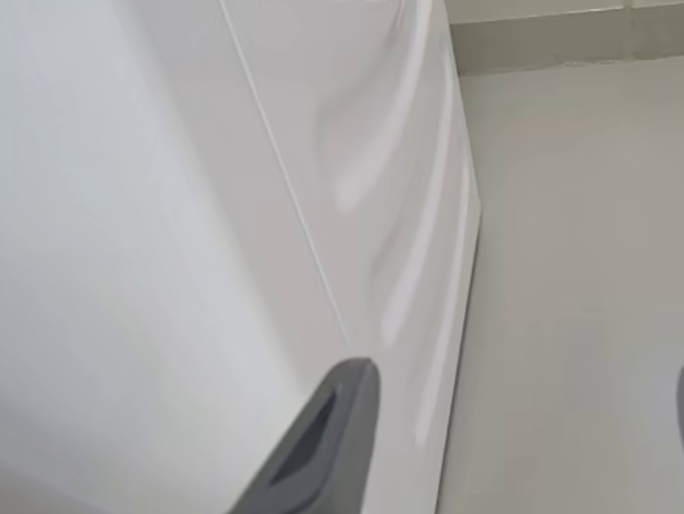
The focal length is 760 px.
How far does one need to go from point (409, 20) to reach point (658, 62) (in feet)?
1.75

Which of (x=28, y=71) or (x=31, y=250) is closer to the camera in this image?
(x=28, y=71)

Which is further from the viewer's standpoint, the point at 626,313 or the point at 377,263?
the point at 626,313

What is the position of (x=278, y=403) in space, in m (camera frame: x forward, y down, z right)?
(0.310, 0.057, -0.024)

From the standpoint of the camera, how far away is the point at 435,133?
54.5cm

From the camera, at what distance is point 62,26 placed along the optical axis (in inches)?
8.62

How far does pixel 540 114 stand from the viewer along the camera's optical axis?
861 millimetres

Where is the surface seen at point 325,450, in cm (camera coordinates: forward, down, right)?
(8.9, 2.2, -0.2)

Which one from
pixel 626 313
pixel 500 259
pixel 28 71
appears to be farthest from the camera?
pixel 500 259

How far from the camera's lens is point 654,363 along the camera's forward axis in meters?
0.54

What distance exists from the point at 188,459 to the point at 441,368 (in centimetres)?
22.0

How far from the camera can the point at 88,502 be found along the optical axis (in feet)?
1.29

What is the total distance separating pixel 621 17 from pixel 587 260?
407 mm

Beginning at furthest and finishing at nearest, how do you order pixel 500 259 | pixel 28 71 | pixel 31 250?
pixel 500 259 > pixel 31 250 > pixel 28 71

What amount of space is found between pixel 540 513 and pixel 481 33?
0.66m

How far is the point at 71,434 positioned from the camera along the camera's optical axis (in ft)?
1.17

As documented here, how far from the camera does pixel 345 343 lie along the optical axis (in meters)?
0.35

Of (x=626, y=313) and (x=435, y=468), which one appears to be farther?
(x=626, y=313)

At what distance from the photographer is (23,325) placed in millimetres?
312

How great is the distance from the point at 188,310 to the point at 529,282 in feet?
1.38

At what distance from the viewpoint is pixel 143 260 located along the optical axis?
0.894 ft

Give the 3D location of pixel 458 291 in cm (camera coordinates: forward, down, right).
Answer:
(59.2, 2.7, 9.0)

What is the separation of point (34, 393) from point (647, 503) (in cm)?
34.9
